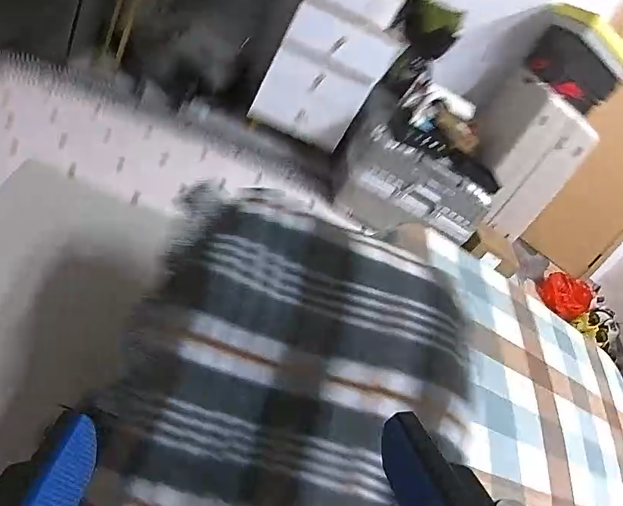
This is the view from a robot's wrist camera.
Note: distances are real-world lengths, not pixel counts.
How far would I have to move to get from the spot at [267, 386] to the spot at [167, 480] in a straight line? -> 5.5 cm
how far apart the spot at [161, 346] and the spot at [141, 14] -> 161.6 cm
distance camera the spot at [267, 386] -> 17.0 cm
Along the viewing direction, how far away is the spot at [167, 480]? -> 12.6 cm
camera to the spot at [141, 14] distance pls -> 141.4 cm
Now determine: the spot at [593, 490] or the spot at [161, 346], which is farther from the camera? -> the spot at [593, 490]
